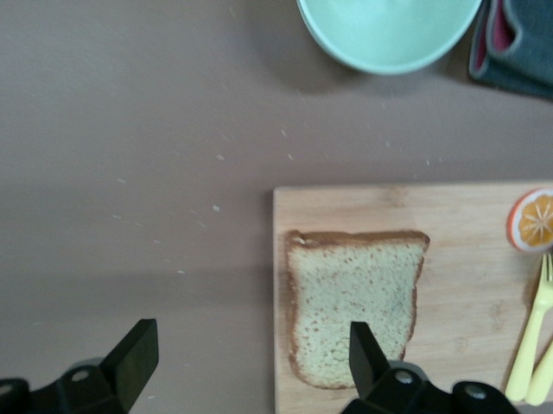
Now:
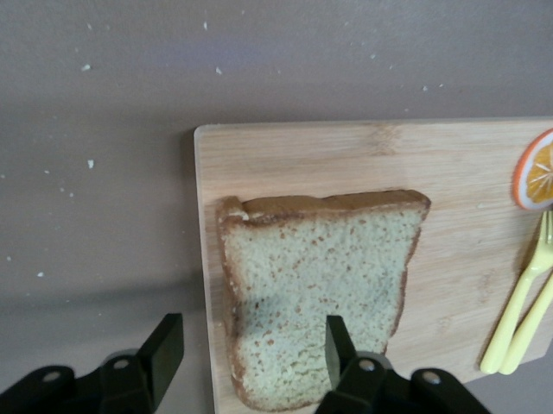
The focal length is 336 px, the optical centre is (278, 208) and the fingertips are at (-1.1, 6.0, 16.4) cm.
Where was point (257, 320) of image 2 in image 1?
[307, 312]
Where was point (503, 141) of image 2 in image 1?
[492, 198]
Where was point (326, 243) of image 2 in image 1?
[354, 263]
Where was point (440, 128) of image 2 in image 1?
[438, 188]
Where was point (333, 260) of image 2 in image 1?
[359, 275]
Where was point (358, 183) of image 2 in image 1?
[378, 225]
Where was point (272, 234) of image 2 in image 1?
[318, 253]
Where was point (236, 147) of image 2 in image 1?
[298, 200]
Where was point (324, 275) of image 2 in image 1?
[353, 285]
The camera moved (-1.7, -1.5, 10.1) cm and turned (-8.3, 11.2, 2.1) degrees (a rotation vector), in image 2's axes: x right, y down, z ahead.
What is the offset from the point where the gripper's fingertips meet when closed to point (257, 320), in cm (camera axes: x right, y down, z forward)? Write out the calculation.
Same point in image 1: (307, 312)
Lens distortion: small
Corrected for the turn = (307, 312) rotated by (8.3, -11.2, -2.1) degrees = (244, 261)
Shift in y = 261 − 320 = -59 px
Pixels from centre = 261 − 208 = 53 px
Depth = (focal length × move down − pixels from centre × move ahead) / shift = (336 × (-1.5) − 53 × 10.1) / (-59) = (-504 − 535.3) / (-59) = -1039.3 / (-59) = 17.6 cm
Right of the camera = (x − centre x) × depth / focal length = (257 − 278) × 17.6 / 336 = -1.1 cm
Down from the camera = (y − centre y) × depth / focal length = (320 − 208) × 17.6 / 336 = 5.9 cm
From the fingertips = (right, down, depth) − fingertips = (-1.1, 5.9, 17.6) − (-1.1, 6.0, 16.4) = (0.0, -0.1, 1.2) cm
Between the fingers? maybe
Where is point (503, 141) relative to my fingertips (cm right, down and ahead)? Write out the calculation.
Same point in image 1: (492, 198)
Lens distortion: small
Corrected for the turn = (492, 198) rotated by (8.3, -11.2, -2.1) degrees = (410, 146)
Shift in x = 410 − 503 = -93 px
Pixels from centre = 410 − 278 = 132 px
Depth = (focal length × move right − pixels from centre × move ahead) / shift = (336 × (-1.7) − 132 × 10.1) / (-93) = (-571.2 − 1333.2) / (-93) = -1904.4 / (-93) = 20.5 cm
Right of the camera = (x − centre x) × depth / focal length = (503 − 278) × 20.5 / 336 = 13.7 cm
Down from the camera = (y − centre y) × depth / focal length = (141 − 208) × 20.5 / 336 = -4.1 cm
From the fingertips = (right, down, depth) − fingertips = (13.7, -4.1, 20.5) − (-1.1, 6.0, 16.4) = (14.8, -10.1, 4.1) cm
Between the fingers? no
